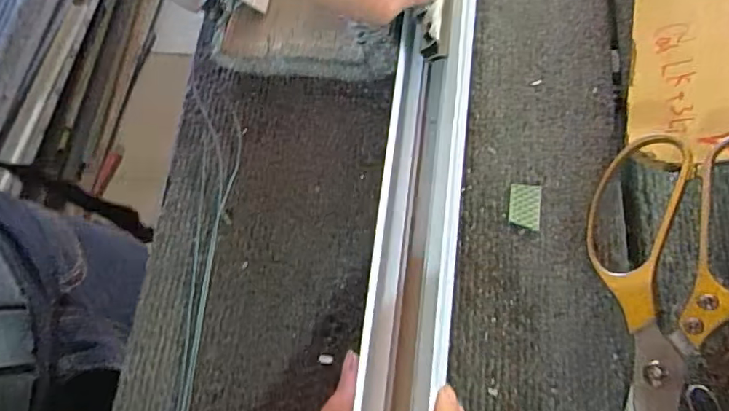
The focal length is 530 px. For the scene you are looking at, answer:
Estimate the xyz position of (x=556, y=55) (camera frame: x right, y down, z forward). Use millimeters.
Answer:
(114, -90, 315)

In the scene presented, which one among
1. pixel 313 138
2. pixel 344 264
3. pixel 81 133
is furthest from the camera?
pixel 81 133

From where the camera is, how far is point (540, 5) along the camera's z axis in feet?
1.082

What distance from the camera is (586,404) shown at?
0.246 meters

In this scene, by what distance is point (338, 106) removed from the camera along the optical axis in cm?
31.2

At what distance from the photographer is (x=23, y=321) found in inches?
11.82

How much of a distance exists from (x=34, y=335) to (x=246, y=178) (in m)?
0.151

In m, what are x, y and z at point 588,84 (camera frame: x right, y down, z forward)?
(0.130, -0.070, 0.307)

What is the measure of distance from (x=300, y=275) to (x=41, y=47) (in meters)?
1.315

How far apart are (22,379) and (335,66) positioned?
24.4 cm

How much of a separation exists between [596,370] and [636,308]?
0.114 ft

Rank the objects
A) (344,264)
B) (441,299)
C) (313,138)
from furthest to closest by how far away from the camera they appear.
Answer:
(313,138), (344,264), (441,299)

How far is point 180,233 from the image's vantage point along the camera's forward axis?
29.0 cm

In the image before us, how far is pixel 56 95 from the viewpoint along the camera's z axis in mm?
1360

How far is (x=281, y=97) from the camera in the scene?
31.7 centimetres

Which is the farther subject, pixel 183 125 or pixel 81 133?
pixel 81 133

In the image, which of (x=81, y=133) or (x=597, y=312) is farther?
(x=81, y=133)

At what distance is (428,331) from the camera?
0.787 ft

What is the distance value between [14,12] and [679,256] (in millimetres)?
1341

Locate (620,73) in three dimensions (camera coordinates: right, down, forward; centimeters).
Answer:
(15.4, -7.9, 31.7)

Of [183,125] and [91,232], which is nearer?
[183,125]

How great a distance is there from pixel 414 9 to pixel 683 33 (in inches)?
6.27

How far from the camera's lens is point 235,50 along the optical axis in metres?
0.307
